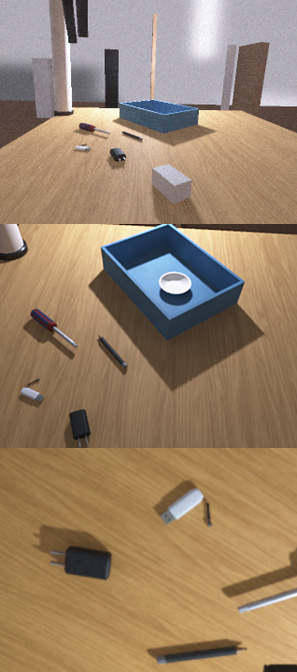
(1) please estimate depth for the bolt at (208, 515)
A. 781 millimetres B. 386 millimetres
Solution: B
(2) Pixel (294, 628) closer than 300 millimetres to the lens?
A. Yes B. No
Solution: B
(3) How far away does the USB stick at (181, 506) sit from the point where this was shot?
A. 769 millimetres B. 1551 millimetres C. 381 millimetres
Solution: C
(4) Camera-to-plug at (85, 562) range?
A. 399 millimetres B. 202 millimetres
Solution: A
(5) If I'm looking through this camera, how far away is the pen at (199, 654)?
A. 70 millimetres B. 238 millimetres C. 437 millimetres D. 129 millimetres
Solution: C
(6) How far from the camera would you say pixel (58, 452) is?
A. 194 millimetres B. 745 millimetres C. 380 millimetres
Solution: C
